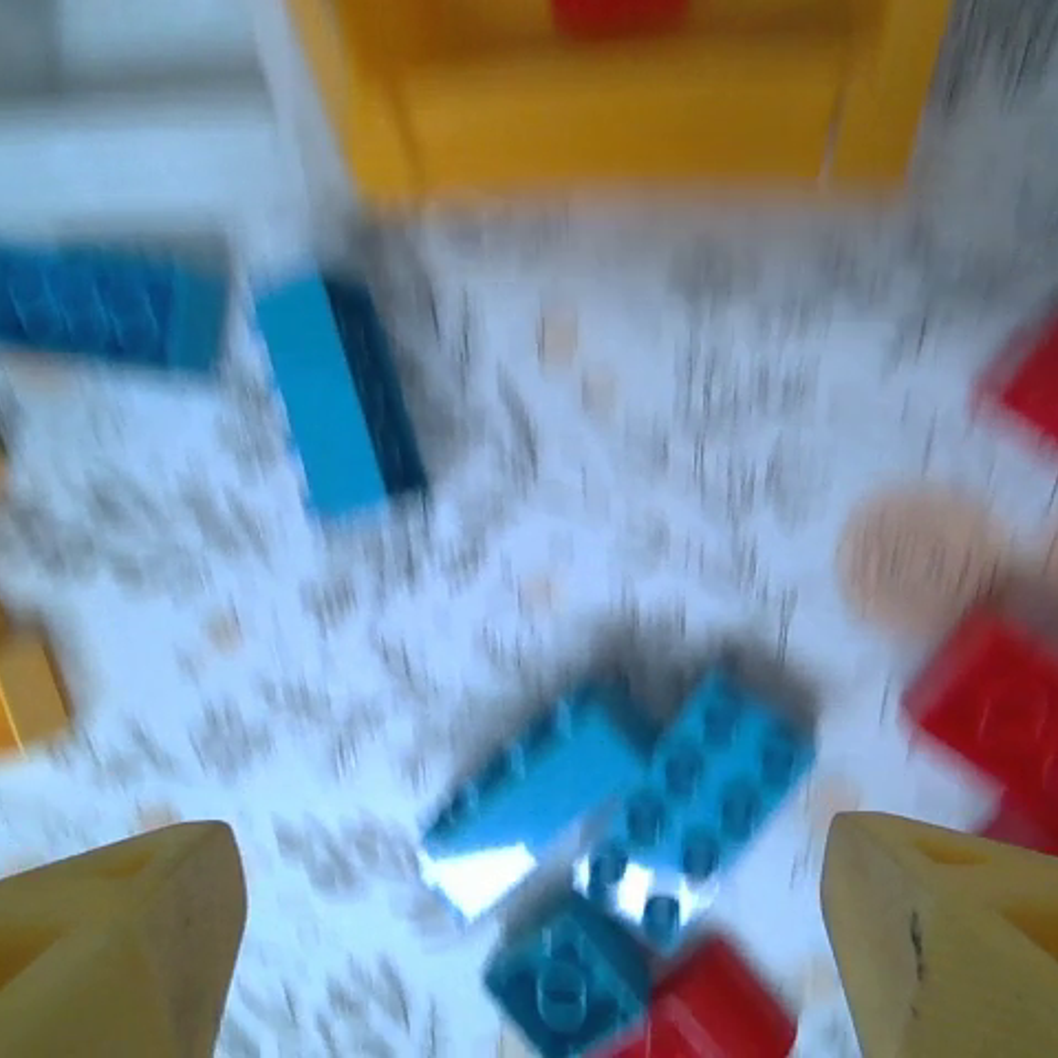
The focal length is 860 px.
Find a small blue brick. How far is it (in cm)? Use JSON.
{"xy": [728, 759], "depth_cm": 20.7}
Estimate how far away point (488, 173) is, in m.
0.194
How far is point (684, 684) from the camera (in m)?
0.226
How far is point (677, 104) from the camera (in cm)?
17.8
